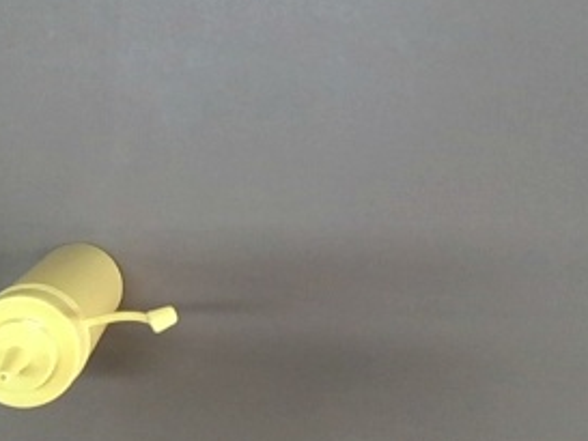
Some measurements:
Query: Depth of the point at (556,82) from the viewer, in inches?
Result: Estimated at 23.5 inches.
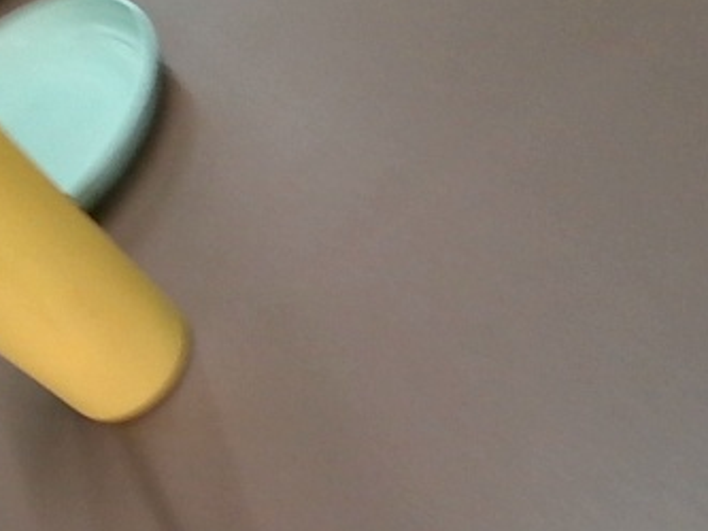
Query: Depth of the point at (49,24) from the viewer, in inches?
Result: Estimated at 20.0 inches.
